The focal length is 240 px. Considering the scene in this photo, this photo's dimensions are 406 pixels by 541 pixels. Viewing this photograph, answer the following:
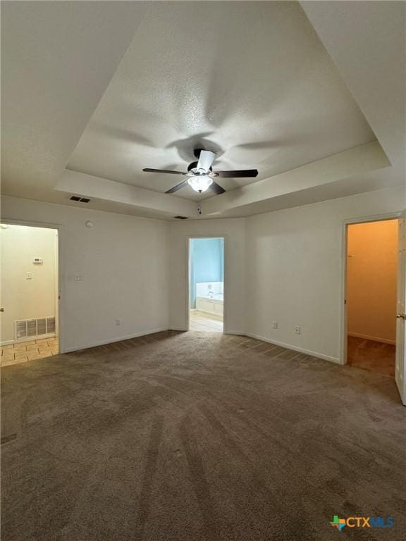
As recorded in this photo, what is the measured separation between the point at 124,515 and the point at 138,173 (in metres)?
3.44

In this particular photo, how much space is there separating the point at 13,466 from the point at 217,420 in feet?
5.17

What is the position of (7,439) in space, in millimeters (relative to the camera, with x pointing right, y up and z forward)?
(-1625, -1409, 1954)

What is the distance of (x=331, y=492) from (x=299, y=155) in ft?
9.98

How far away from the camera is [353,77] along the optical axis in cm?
131

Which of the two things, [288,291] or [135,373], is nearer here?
[135,373]

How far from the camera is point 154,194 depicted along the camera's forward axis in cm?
413

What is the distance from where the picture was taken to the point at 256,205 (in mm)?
3912

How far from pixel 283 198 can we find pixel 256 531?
3456 millimetres

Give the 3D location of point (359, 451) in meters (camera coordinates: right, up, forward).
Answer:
(1.23, -1.42, 1.84)

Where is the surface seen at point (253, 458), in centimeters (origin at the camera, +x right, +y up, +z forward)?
(38, -141, 175)

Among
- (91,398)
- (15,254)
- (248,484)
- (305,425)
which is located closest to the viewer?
(248,484)

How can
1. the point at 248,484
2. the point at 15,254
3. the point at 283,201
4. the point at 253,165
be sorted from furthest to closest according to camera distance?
the point at 15,254 → the point at 283,201 → the point at 253,165 → the point at 248,484

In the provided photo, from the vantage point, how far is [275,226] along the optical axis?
4.32 metres

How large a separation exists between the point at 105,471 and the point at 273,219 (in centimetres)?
410

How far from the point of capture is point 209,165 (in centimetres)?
254

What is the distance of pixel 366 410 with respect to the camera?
93.7 inches

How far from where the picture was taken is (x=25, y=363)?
3521 millimetres

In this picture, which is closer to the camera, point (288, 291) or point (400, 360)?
point (400, 360)

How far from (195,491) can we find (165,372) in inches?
69.1

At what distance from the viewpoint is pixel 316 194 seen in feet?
10.8

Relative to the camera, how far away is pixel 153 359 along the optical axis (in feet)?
11.9
